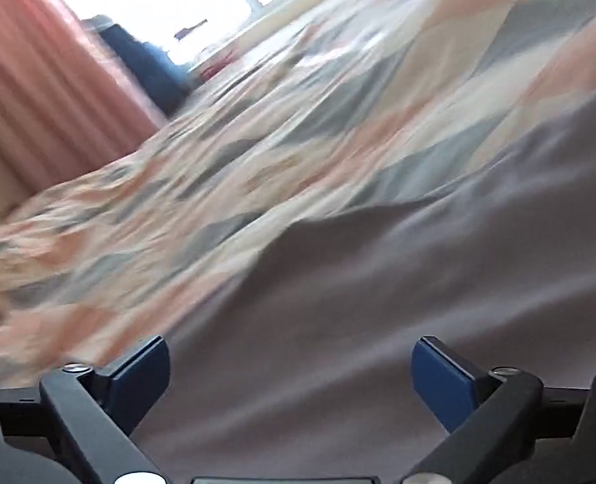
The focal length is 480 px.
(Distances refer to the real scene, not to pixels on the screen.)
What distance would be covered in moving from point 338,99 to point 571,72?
0.355 metres

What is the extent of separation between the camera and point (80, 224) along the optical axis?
108.1cm

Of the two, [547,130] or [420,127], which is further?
[420,127]

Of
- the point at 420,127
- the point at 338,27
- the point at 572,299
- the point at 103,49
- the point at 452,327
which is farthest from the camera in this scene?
the point at 103,49

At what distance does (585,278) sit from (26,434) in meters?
0.206

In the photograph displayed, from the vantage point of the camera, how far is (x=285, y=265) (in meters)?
0.305

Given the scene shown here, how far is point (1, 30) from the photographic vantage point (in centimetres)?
171.1

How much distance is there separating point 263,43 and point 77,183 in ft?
4.747

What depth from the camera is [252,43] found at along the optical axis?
98.93 inches

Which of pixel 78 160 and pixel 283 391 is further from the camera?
pixel 78 160

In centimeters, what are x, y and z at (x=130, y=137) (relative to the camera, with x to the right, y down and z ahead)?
(-73.1, -45.7, 198.8)

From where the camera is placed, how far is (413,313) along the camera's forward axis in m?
0.236

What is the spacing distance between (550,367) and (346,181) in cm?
31.5

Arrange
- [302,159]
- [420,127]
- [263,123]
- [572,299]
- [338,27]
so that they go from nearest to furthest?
[572,299] < [420,127] < [302,159] < [263,123] < [338,27]

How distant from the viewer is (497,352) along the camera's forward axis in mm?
187

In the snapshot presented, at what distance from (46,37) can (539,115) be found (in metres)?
2.065

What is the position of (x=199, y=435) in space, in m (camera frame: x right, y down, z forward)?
(-0.056, 0.111, 0.259)

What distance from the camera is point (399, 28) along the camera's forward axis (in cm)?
61.6

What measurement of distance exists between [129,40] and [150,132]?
572 mm

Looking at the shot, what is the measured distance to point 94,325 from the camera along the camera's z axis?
609 millimetres

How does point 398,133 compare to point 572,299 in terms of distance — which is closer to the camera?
point 572,299

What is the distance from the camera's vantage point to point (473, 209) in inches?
9.90

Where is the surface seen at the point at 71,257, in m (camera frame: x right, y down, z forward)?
(-0.500, 0.036, 0.989)
